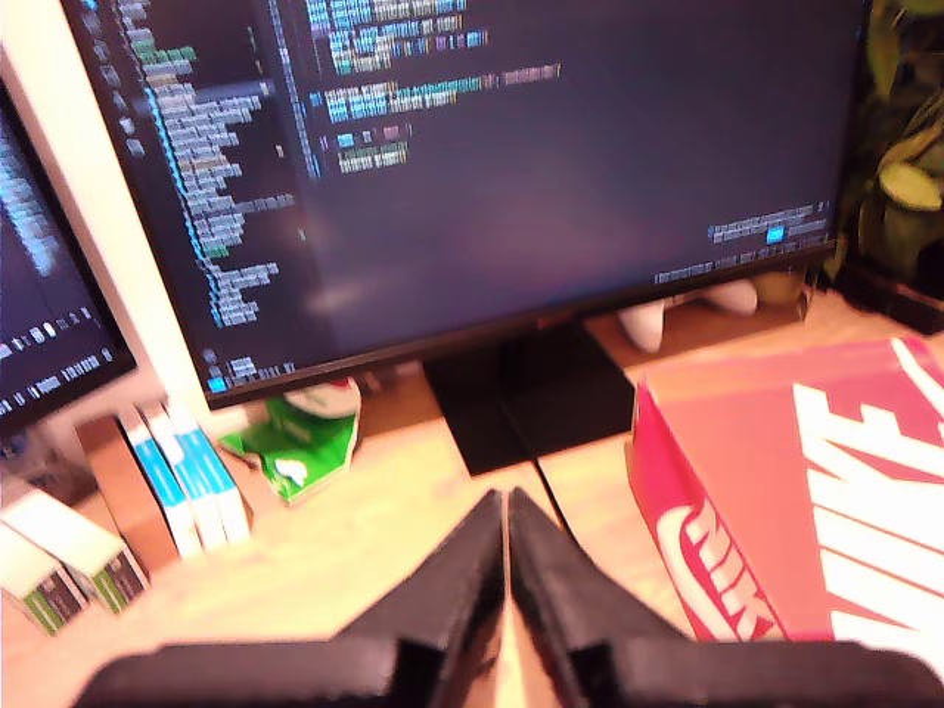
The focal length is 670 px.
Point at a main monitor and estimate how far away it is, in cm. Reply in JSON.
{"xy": [502, 164], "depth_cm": 48.1}
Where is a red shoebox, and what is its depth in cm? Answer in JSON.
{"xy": [797, 500], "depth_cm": 39.0}
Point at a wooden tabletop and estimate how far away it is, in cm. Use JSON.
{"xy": [369, 531], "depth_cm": 54.0}
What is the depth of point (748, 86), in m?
0.51
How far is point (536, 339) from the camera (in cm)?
73.3
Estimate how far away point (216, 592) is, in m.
0.50
